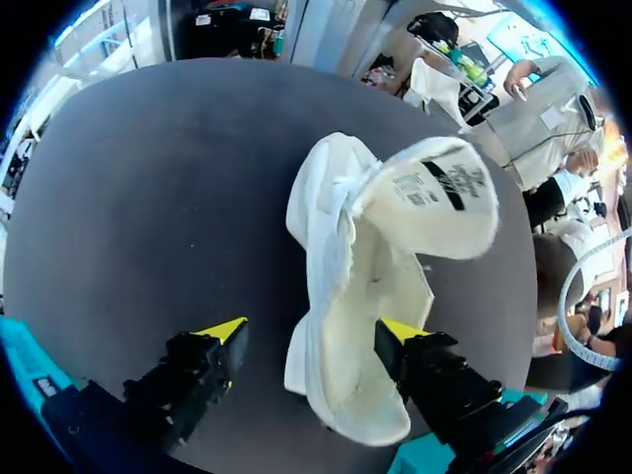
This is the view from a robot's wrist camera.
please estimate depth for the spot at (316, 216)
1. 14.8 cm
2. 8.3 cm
1

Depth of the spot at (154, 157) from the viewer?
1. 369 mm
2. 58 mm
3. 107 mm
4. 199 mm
4

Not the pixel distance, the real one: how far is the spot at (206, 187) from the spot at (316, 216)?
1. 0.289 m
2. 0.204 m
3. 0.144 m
3

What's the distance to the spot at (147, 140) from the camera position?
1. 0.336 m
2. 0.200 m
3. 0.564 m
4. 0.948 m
2

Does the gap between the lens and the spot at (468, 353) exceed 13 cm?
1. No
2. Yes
2

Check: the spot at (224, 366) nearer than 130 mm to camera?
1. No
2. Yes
2

